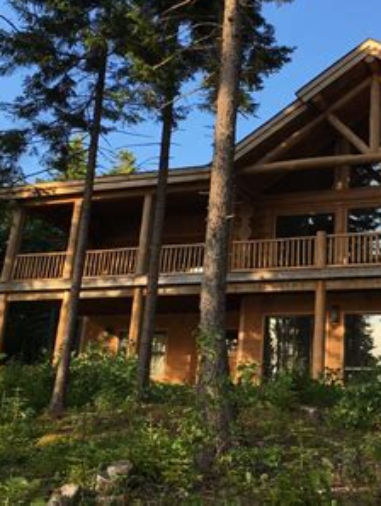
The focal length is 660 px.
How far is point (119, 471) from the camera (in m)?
6.555
